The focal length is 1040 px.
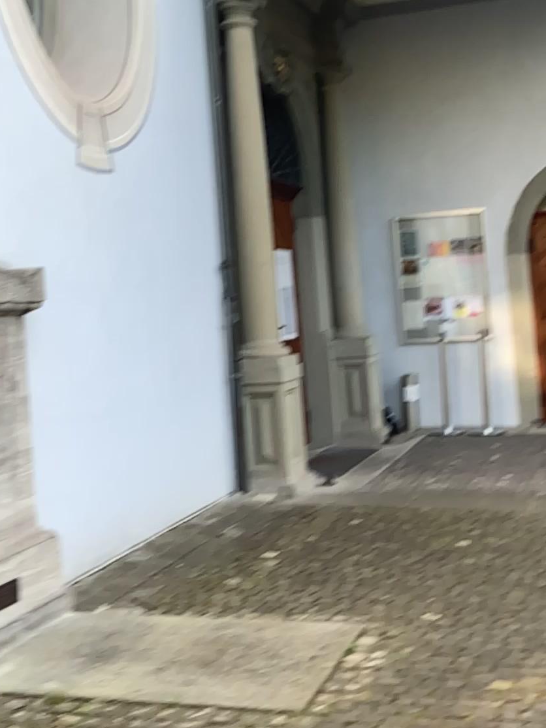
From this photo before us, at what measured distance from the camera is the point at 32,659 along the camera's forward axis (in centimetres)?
427

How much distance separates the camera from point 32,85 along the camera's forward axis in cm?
484

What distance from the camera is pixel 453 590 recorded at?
4769mm

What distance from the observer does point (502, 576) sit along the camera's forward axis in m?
4.95

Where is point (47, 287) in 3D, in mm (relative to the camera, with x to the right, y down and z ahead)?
(-1060, -365, 4916)

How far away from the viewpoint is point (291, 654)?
4140 mm

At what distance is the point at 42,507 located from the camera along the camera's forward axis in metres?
4.63

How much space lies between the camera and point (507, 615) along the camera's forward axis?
4403 mm

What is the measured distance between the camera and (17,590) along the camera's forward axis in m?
4.33

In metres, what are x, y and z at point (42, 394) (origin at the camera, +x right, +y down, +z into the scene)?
(-1.03, 0.13, 4.74)

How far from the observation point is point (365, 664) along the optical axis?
397cm
